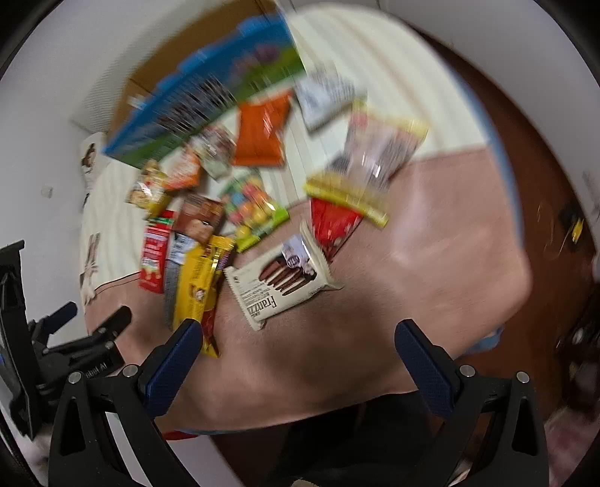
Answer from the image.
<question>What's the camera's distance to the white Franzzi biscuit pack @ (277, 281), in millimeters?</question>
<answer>249 mm</answer>
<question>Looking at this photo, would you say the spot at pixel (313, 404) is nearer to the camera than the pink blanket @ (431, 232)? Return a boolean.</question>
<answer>false</answer>
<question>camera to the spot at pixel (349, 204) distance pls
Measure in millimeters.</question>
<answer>228 mm</answer>
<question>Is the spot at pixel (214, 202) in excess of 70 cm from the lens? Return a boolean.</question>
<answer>false</answer>
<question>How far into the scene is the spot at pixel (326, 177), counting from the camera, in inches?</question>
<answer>9.1 in</answer>
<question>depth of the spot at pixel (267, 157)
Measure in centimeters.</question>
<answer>26.9 cm</answer>
